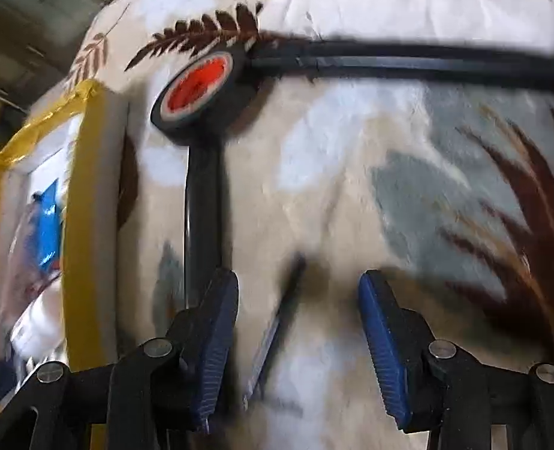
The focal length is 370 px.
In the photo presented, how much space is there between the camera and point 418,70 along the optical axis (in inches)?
5.08

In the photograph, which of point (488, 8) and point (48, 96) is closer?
point (488, 8)

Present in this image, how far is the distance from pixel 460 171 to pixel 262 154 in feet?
0.294

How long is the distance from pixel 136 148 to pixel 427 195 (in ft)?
0.617

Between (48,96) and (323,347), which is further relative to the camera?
(48,96)

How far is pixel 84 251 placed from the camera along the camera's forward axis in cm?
18.7

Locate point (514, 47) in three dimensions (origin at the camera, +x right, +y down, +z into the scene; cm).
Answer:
(8.7, -6.3, 10.3)

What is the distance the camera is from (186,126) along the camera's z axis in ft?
0.586

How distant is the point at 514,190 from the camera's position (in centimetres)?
10.6

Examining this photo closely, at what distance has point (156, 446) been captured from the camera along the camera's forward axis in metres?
0.055

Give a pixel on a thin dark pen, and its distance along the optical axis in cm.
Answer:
(276, 328), 14.4 cm

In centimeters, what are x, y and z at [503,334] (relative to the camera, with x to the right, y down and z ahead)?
(7.1, 3.7, 9.9)

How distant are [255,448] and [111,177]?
0.576ft

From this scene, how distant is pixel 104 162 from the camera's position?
0.214 meters

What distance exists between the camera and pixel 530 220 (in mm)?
101

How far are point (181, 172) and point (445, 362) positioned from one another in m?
0.168

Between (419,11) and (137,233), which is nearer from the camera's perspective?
(419,11)

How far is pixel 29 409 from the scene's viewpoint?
5.8 cm
